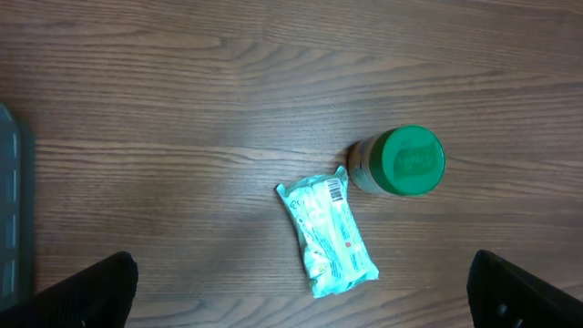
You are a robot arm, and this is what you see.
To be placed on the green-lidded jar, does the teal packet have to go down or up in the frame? up
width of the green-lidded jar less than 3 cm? Nope.
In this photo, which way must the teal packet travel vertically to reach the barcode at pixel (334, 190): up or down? up
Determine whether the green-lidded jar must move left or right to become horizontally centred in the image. left
